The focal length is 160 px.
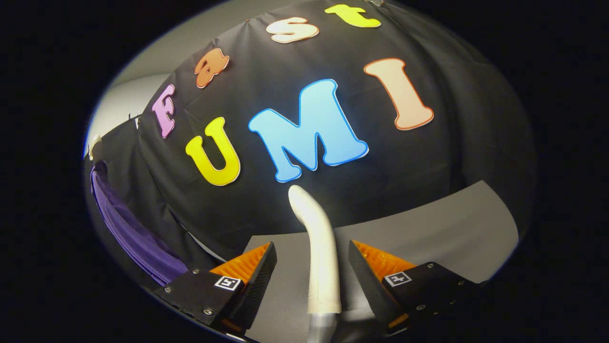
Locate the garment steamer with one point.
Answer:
(319, 247)

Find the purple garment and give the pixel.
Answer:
(128,228)

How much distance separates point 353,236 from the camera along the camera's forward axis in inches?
9.09

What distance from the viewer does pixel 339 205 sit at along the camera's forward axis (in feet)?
1.89

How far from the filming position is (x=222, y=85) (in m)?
0.46

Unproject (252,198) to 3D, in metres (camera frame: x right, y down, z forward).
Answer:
(-0.252, 0.108, 0.651)

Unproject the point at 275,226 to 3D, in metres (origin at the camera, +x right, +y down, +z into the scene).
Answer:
(-0.164, 0.267, 0.699)

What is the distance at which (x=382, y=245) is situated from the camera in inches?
7.53

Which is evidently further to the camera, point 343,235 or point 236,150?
point 236,150

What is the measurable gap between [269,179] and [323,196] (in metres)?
0.23

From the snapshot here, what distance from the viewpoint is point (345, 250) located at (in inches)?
8.43

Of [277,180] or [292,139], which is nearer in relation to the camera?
[292,139]

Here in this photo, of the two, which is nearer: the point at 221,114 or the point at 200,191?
the point at 221,114

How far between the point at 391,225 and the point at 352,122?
14.32 inches

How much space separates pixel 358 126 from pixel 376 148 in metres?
0.10

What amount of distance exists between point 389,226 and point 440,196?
1.590 ft

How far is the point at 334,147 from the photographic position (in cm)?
49.4

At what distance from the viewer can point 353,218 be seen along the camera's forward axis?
590 millimetres

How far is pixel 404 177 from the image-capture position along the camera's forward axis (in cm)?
47.7
